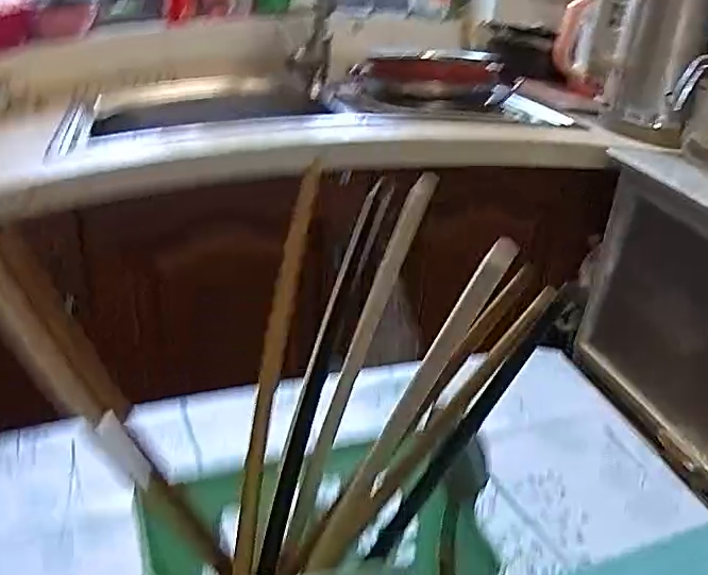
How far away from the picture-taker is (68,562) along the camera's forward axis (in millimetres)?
341

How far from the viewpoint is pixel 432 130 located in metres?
0.863

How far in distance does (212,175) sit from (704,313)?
634mm

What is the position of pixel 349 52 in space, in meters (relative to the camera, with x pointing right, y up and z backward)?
(-0.029, 0.485, -1.291)

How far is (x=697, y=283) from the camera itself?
774 millimetres

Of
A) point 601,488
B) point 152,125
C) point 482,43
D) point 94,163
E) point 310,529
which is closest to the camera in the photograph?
point 310,529

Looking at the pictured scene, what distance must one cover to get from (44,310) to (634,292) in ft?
2.882

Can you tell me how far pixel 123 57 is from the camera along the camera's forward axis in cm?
115.3

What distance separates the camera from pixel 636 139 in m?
0.982

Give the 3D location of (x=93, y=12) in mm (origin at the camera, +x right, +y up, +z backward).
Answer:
(-519, 555, -1125)

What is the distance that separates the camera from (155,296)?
792mm

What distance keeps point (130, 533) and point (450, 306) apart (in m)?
0.677

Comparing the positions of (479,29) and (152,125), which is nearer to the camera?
(152,125)

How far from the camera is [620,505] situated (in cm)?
39.3

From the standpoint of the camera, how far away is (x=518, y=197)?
0.920 metres

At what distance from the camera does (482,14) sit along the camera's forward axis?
136.3 cm

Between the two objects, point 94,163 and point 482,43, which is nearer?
point 94,163

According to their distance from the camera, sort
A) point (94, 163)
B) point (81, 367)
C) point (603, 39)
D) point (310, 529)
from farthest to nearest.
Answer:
point (603, 39), point (94, 163), point (310, 529), point (81, 367)

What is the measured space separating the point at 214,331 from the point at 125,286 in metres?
0.135

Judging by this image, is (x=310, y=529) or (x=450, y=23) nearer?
(x=310, y=529)

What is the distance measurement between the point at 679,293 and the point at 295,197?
51.9 cm

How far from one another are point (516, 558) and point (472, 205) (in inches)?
24.36

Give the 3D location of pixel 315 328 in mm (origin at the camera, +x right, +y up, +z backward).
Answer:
(-53, -55, -895)
